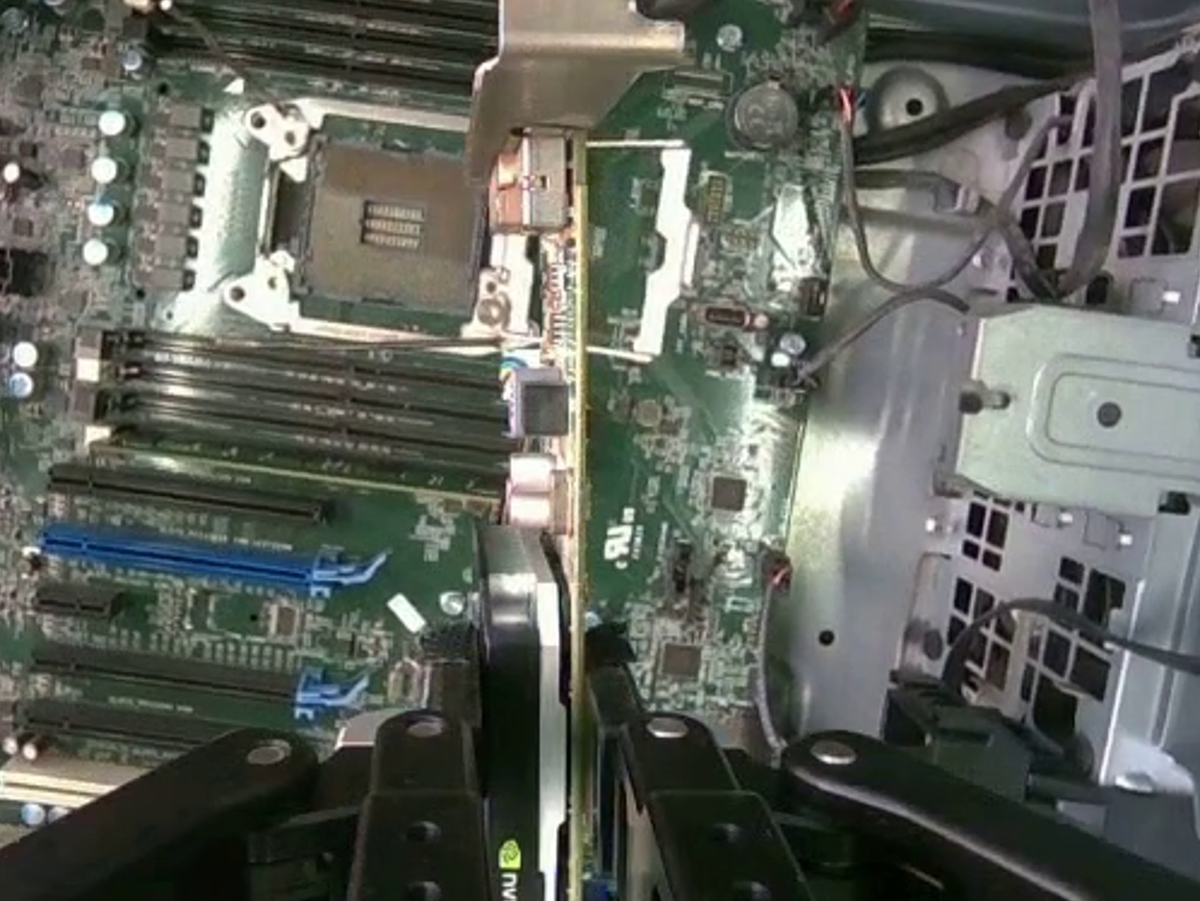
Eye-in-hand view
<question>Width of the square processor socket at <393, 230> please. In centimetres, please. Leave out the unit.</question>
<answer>5.5</answer>
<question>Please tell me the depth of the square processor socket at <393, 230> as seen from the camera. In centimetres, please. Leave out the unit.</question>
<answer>30.6</answer>
